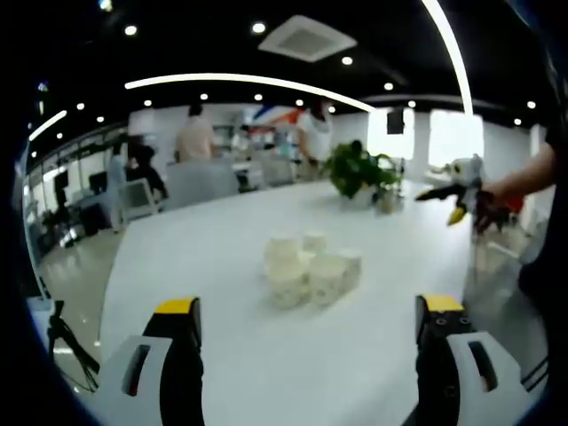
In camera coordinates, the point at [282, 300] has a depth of 32.1 cm.
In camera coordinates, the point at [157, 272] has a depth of 39.2 cm.
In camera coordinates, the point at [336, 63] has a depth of 273.3 cm.
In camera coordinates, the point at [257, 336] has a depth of 26.9 cm.
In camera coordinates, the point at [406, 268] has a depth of 44.1 cm.
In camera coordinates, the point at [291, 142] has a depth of 484.0 cm.
